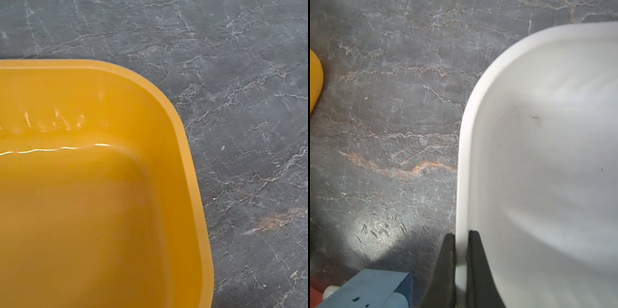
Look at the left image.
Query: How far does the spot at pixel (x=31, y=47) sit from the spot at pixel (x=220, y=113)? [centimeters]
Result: 14.3 centimeters
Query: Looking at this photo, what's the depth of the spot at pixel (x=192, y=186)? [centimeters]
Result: 19.5 centimeters
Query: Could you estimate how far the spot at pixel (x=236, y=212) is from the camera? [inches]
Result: 10.1 inches
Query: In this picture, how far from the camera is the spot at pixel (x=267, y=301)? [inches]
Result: 9.1 inches
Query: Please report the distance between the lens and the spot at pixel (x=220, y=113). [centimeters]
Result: 29.4 centimeters
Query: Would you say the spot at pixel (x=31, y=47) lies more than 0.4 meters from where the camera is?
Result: Nope
